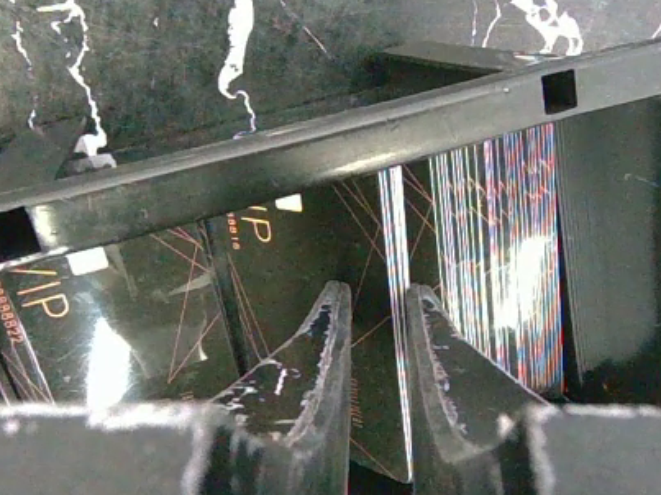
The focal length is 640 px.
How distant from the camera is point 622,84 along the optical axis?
4.74 inches

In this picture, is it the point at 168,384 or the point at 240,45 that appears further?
the point at 168,384

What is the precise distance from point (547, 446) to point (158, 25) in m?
0.152

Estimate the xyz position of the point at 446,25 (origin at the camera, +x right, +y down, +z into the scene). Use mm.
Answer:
(33, -64, 179)

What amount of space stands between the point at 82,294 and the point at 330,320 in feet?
0.286

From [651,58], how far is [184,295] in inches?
5.19

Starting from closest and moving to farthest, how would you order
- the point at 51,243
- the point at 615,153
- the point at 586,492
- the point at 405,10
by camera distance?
the point at 586,492, the point at 51,243, the point at 615,153, the point at 405,10

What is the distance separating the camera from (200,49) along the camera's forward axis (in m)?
0.164

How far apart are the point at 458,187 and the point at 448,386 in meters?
0.075

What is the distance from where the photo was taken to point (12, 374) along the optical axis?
17.7 cm

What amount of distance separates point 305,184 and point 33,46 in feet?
0.288

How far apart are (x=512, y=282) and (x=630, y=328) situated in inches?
1.35

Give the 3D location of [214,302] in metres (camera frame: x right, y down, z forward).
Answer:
(-0.033, 0.015, 0.187)

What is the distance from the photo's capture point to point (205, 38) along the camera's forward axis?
0.163 meters

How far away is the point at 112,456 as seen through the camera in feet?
0.114

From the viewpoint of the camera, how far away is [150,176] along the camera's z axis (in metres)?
0.099

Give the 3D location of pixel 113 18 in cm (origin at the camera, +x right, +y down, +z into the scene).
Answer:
(-5.2, -5.5, 15.6)

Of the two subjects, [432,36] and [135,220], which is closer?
[135,220]

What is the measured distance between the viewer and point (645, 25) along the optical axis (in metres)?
0.196

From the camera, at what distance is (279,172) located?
10.5 cm

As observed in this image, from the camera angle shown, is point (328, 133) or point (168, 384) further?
point (168, 384)

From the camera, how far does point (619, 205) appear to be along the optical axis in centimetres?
15.4

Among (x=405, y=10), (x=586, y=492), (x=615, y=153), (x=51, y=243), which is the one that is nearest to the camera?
(x=586, y=492)
